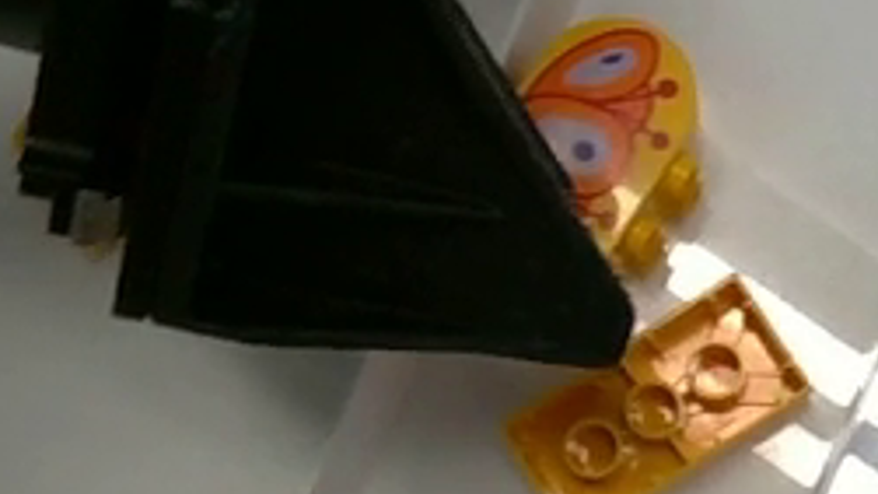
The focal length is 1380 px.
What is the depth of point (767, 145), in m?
0.330
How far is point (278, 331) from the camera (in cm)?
21.3
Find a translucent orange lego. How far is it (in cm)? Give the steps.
Position in the image: (704, 376)
Edge pixels: (539, 489), (774, 336)
Apparent size = sqrt((774 - 539)^2 + (489 - 336)^2) = 280 px
Real size: about 6.2 cm
Distance = focal length * real size / apparent size = 1380 * 6.2 / 280 = 30.6 cm
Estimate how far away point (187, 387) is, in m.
0.342
